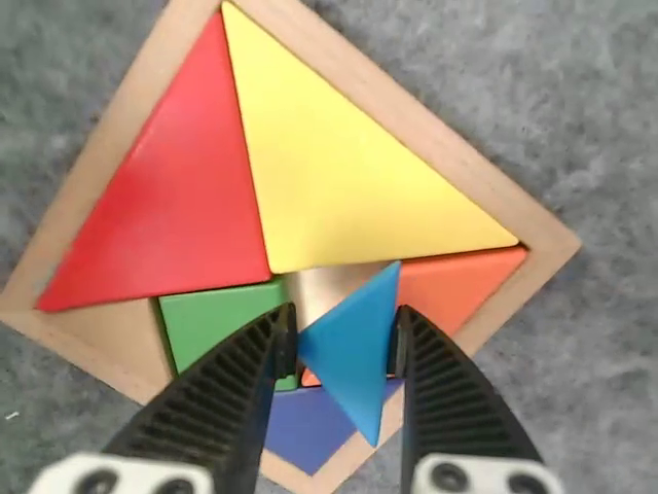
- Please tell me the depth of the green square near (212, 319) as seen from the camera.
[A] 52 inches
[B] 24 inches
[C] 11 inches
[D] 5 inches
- [D] 5 inches
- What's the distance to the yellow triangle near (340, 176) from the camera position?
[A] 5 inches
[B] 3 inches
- [A] 5 inches
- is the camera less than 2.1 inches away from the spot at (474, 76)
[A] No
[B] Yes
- [A] No
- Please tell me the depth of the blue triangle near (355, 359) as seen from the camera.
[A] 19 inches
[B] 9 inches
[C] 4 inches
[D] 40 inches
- [C] 4 inches
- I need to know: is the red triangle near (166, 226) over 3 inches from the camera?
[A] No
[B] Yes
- [B] Yes
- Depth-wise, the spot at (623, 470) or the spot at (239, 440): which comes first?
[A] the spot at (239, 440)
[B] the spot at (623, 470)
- [A] the spot at (239, 440)
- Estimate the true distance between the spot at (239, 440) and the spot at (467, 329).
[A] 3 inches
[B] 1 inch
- [A] 3 inches
